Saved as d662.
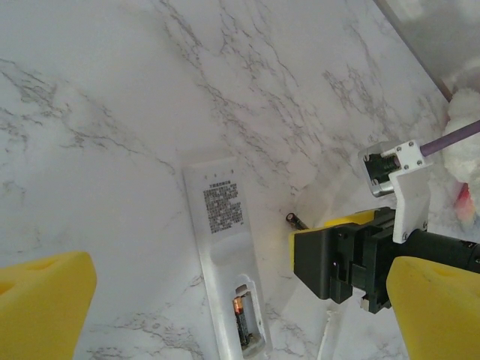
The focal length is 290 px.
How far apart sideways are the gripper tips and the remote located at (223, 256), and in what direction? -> left by 1.5 centimeters
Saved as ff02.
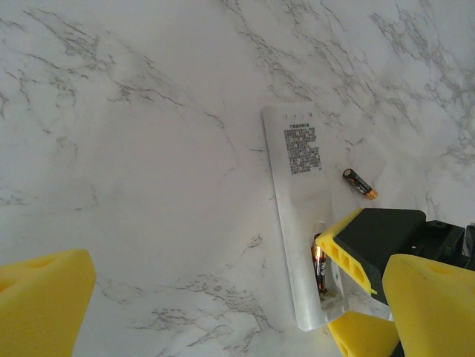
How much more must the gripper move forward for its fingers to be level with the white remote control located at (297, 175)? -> ~12.9 centimeters
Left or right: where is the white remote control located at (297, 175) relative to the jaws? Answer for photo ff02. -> right
